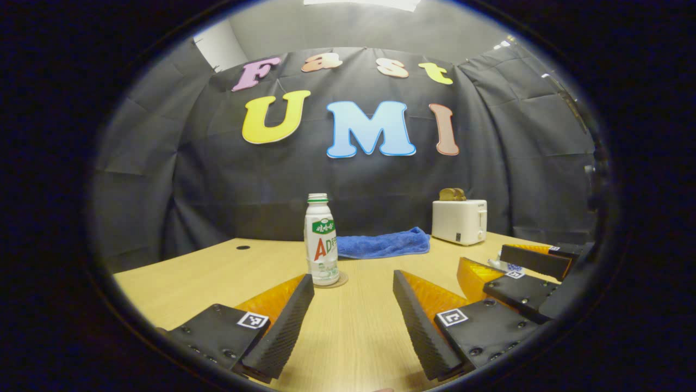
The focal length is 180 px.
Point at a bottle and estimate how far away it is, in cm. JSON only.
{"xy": [319, 227], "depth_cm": 31.6}
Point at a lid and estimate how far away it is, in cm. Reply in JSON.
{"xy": [317, 197], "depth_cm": 33.4}
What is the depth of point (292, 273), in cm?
39.4
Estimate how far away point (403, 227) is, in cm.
73.3
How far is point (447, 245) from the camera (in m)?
0.548
